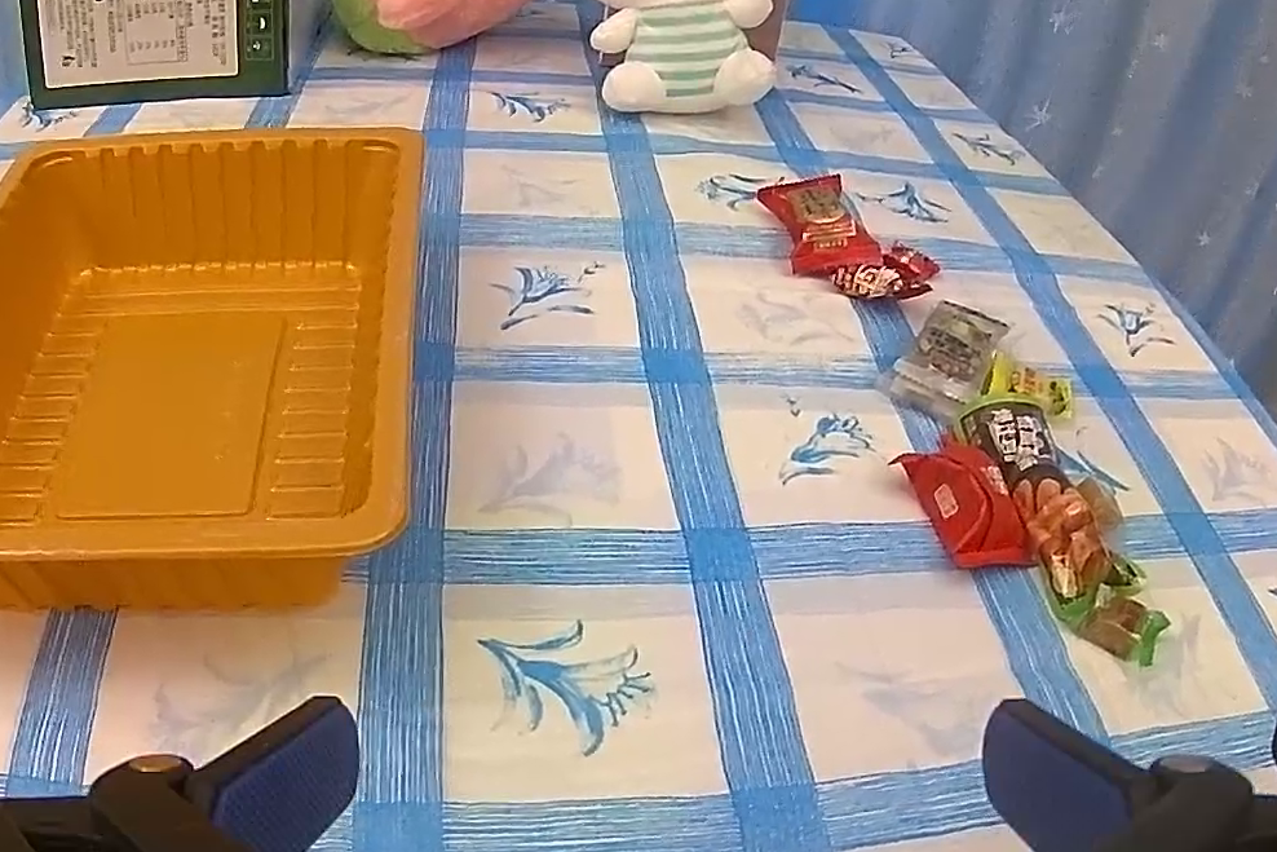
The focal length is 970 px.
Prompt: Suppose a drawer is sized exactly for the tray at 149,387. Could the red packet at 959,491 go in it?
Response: Yes.

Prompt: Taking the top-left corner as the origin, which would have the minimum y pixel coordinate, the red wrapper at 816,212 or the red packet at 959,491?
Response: The red wrapper.

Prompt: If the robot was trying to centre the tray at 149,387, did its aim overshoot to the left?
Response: No.

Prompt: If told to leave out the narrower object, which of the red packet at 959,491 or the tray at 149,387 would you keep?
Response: The tray.

